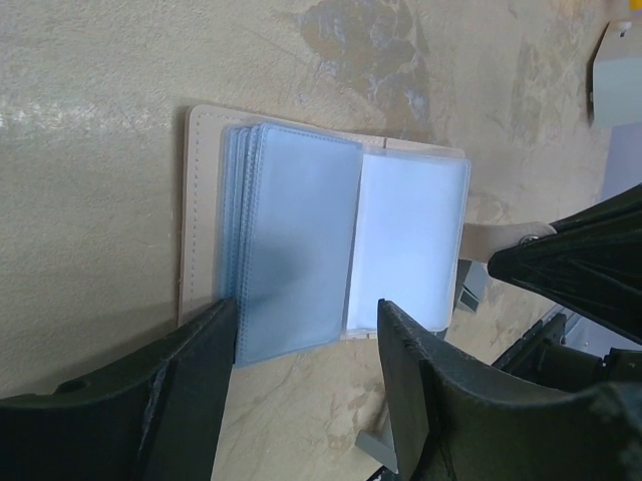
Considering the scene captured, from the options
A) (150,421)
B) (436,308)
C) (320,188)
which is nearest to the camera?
(150,421)

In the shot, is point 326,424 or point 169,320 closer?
point 169,320

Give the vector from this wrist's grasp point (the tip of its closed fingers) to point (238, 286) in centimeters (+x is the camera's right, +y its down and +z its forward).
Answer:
(-2.6, -0.8, 0.0)

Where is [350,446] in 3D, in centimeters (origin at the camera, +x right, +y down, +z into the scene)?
(1.4, 12.4, 23.7)

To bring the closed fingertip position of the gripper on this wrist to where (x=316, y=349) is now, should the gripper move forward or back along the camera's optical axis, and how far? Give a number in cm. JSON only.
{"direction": "forward", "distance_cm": 5.1}

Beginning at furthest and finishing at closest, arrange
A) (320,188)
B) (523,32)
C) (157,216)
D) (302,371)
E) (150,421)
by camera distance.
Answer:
(523,32) → (302,371) → (320,188) → (157,216) → (150,421)

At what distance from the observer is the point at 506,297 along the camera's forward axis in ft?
1.257

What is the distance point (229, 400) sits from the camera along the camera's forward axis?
166 mm

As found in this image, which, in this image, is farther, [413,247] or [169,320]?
[413,247]

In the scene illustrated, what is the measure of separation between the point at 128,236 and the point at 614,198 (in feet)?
0.681

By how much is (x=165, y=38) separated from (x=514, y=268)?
0.593 feet

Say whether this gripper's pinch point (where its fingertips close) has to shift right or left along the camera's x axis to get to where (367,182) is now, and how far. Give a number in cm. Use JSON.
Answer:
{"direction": "right", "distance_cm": 2.7}

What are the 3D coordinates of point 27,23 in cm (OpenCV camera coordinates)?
(-7.7, -5.7, 10.0)

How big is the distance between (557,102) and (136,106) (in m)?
0.410

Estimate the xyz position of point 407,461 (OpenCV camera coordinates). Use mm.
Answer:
(20, 54, 97)

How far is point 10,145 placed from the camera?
0.332ft

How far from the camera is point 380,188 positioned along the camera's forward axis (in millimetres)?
186

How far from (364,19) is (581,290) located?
6.55 inches

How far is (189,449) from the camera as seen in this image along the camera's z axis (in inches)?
3.70

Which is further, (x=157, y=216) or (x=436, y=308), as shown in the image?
(x=436, y=308)

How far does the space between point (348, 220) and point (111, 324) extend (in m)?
0.101

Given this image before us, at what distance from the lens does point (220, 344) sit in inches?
4.80

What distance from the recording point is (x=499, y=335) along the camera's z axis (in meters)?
0.388

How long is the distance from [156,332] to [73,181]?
0.057 m

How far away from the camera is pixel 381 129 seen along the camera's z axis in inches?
8.08

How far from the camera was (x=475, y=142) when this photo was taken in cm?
28.3

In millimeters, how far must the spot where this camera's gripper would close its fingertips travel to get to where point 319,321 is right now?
32
